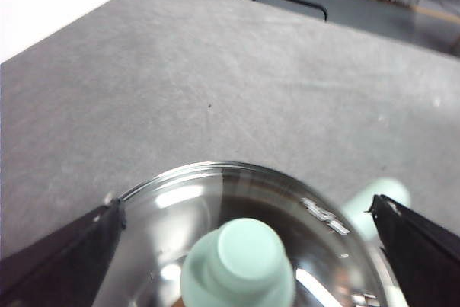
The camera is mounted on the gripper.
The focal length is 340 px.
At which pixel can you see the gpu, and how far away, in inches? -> No gpu in this image.
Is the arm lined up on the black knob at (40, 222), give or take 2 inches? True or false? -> No black knob visible.
Is a knob in the frame? True or false? -> True.
